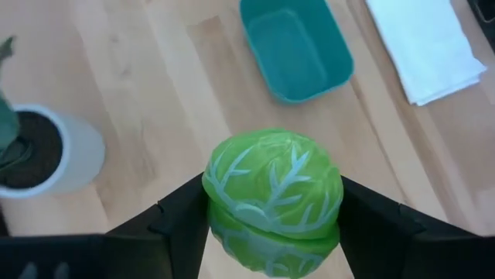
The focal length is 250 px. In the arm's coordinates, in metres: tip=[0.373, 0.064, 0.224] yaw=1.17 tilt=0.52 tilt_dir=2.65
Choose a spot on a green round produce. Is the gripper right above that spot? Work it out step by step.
Green round produce: pixel (272, 182)
Going straight down, the gripper lands at: (272, 186)
Offset right in the picture ≈ -0.004 m
Offset up in the picture ≈ 0.001 m
Picture right, in the arm's axes = (cos(yaw), sin(yaw)) = (cos(1.17), sin(1.17)) = (0.390, 0.921)
Picture up, in the arm's axes = (-sin(yaw), cos(yaw)) = (-0.921, 0.390)
Move = offset right * picture right + offset up * picture up = -0.004 * (0.390, 0.921) + 0.001 * (-0.921, 0.390) = (-0.002, -0.003) m
New position = tip + move = (0.373, 0.064) + (-0.002, -0.003) = (0.371, 0.061) m
Distance to move = sqrt((-0.002)^2 + (-0.003)^2) = 0.004 m
Lined up (within 0.02 m)? 0.004 < 0.02, so yes
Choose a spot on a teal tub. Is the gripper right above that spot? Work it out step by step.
Teal tub: pixel (296, 41)
Going straight down, the gripper lands at: (272, 186)
Offset right in the picture ≈ 0.068 m
Offset up in the picture ≈ 0.201 m
Picture right, in the arm's axes = (cos(yaw), sin(yaw)) = (cos(1.17), sin(1.17)) = (0.390, 0.921)
Picture up, in the arm's axes = (-sin(yaw), cos(yaw)) = (-0.921, 0.390)
Move = offset right * picture right + offset up * picture up = 0.068 * (0.390, 0.921) + 0.201 * (-0.921, 0.390) = (-0.159, 0.141) m
New position = tip + move = (0.373, 0.064) + (-0.159, 0.141) = (0.214, 0.205) m
Distance to move = sqrt((-0.159)^2 + 0.141^2) = 0.213 m
Lined up (within 0.02 m)? 0.213 >= 0.02, so no
